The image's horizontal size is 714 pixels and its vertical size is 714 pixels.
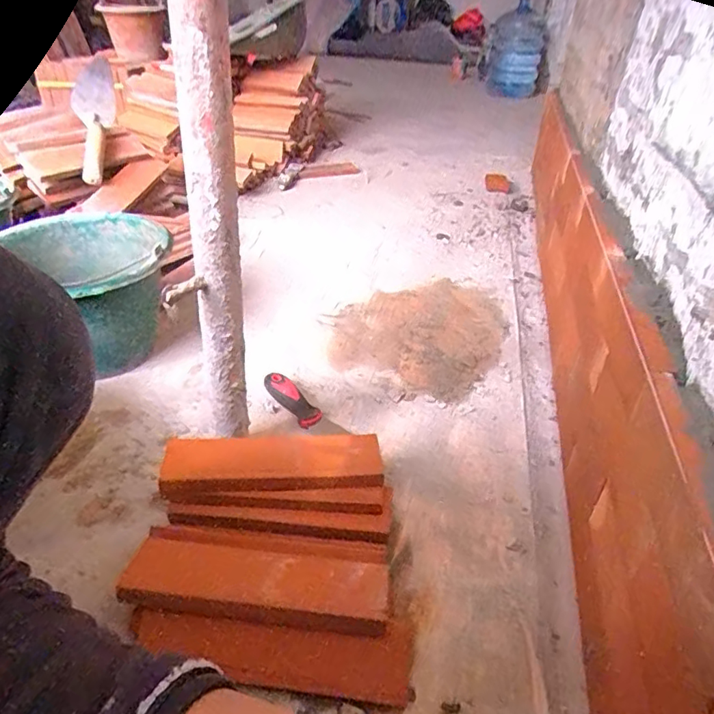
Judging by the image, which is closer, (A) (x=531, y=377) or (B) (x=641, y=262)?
(B) (x=641, y=262)

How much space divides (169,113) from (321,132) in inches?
23.18

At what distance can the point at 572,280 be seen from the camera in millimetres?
943

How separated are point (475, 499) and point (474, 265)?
2.171ft

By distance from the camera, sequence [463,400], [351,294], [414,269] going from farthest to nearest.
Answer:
[414,269] → [351,294] → [463,400]

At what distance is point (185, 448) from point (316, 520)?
0.538ft

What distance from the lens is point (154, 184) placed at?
1.136 meters

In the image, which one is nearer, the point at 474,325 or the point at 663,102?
the point at 663,102

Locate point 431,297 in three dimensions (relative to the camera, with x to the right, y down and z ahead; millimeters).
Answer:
(144, -115, 1033)

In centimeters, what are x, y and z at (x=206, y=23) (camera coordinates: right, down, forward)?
(-10.9, -24.0, 38.2)

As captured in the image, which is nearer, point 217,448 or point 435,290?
point 217,448

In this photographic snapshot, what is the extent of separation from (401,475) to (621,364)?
0.915 ft

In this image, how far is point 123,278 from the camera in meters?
0.718

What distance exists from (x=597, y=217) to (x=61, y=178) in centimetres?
102.1

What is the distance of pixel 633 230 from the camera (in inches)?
26.07

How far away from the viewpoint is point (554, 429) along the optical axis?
0.734 m

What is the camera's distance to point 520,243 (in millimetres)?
1238

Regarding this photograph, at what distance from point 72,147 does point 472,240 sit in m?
0.900

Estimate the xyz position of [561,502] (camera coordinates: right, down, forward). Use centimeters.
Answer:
(24.5, 17.4, 63.4)

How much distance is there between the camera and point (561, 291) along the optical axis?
102.4 centimetres

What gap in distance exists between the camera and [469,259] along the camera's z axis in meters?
1.193

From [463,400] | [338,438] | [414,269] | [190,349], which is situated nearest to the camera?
[338,438]

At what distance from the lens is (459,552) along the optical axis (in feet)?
1.853
